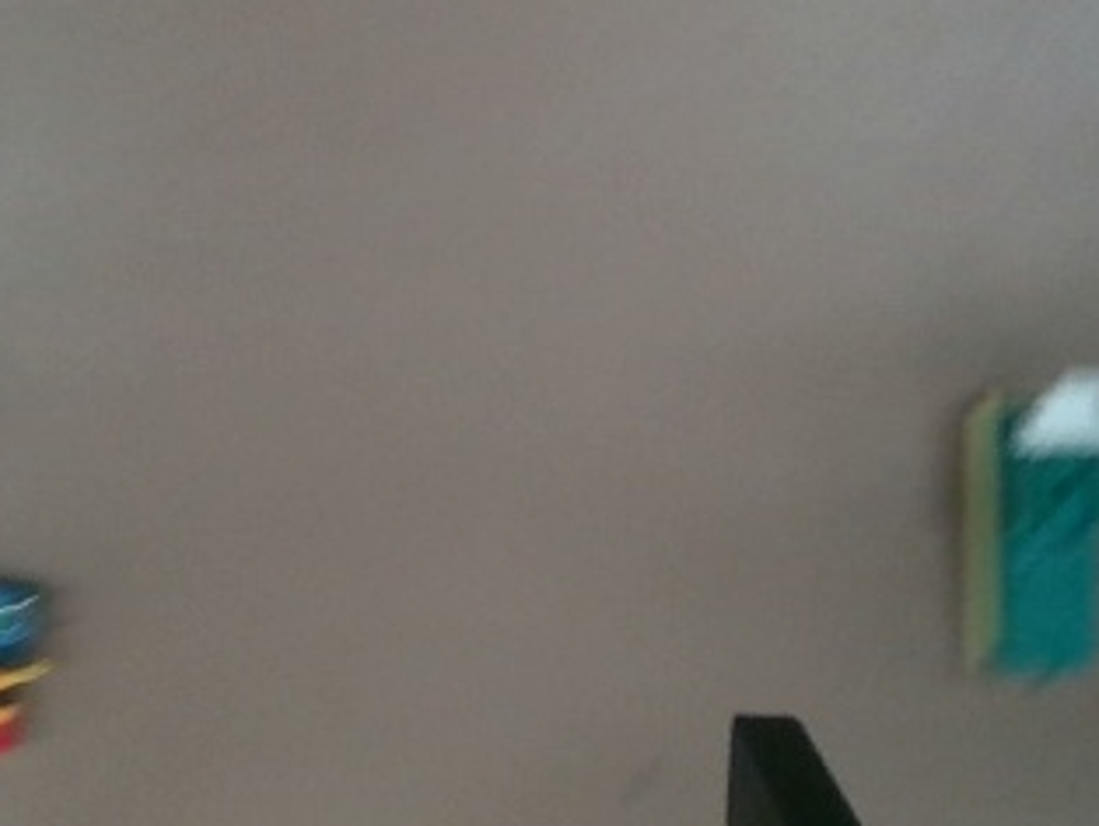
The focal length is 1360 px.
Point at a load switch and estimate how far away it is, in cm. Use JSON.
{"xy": [1041, 526], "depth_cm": 58.9}
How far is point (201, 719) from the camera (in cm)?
61.2
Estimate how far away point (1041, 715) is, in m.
0.63
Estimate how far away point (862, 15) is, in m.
0.62
